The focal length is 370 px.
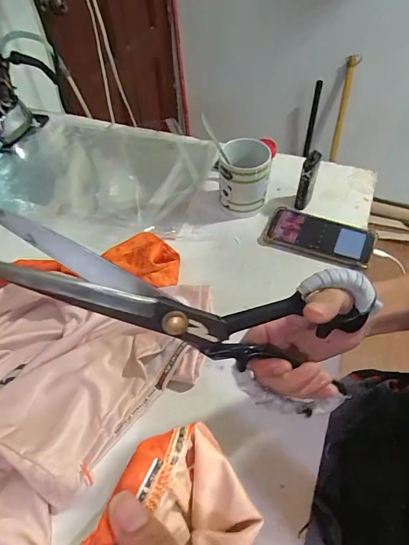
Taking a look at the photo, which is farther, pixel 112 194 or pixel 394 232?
pixel 394 232

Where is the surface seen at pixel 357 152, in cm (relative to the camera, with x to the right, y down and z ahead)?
(69.7, -53.9, 176.7)

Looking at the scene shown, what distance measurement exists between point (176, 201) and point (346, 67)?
4.181 feet

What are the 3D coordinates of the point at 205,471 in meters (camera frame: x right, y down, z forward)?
(0.000, 0.101, 0.174)

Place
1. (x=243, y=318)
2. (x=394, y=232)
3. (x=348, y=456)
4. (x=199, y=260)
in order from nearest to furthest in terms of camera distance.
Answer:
(x=243, y=318)
(x=348, y=456)
(x=199, y=260)
(x=394, y=232)

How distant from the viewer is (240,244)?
60.0 cm

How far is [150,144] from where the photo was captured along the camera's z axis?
778 mm

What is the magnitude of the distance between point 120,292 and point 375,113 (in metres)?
1.766

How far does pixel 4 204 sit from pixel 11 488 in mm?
528

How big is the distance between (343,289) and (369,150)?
1732mm

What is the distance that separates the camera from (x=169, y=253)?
0.576 metres

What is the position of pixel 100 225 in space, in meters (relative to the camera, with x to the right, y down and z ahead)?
(-0.175, -0.076, 0.621)

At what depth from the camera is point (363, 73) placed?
157.9 centimetres

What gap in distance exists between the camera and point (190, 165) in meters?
0.720

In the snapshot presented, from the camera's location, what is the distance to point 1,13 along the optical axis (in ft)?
2.887

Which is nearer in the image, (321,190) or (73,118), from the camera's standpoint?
(321,190)

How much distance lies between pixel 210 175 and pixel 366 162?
1.356 m

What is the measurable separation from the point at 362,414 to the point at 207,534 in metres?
0.327

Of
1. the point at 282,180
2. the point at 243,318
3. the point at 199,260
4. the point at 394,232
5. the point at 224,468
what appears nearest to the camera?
the point at 224,468

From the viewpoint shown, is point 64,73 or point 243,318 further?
point 64,73

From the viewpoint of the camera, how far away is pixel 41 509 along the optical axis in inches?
14.08

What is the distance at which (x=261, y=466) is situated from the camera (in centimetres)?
38.3

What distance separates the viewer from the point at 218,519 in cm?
16.3
